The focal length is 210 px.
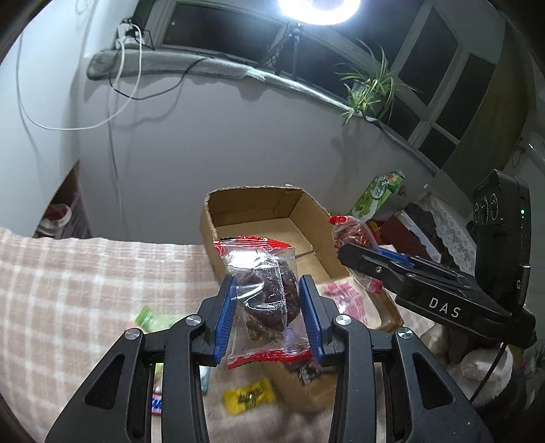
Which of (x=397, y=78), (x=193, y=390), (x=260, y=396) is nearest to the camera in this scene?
(x=193, y=390)

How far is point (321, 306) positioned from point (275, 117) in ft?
1.82

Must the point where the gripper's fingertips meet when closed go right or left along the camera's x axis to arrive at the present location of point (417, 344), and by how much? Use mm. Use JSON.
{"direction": "right", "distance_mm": 55}

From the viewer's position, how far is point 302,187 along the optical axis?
742 millimetres

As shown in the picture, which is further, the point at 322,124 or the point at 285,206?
the point at 322,124

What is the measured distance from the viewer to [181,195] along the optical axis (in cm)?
62.9

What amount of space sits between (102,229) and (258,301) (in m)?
0.83

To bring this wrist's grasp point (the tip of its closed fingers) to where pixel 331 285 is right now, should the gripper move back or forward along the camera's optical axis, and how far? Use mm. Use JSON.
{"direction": "forward", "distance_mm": 90}

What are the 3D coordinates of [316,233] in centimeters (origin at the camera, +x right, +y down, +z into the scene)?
(7.2, 1.0, 31.0)

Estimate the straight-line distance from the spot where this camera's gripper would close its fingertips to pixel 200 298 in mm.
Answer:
114

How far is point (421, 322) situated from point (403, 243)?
483 mm

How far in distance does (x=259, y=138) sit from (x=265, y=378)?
0.56 meters

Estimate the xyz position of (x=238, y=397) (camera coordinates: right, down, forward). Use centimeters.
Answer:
(-2.8, 15.5, 14.3)

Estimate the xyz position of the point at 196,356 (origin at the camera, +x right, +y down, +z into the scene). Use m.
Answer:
(-0.025, 0.045, 0.060)

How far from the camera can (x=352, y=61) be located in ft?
3.26

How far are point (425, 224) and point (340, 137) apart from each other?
694 mm

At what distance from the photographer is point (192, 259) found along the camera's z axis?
0.773 feet

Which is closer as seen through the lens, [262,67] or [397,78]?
[262,67]

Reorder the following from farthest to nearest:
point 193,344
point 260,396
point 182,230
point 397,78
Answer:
point 397,78 → point 182,230 → point 260,396 → point 193,344

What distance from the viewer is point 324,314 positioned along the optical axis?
76 mm

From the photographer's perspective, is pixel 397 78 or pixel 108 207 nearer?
pixel 108 207

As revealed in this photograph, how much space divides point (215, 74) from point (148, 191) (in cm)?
40.3

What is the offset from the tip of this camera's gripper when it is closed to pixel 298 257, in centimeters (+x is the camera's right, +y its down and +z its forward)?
(4.2, 0.9, 16.4)

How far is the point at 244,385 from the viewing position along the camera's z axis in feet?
0.52

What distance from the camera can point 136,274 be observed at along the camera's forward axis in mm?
192

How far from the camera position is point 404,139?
5.200 feet

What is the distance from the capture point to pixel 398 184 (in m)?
0.74
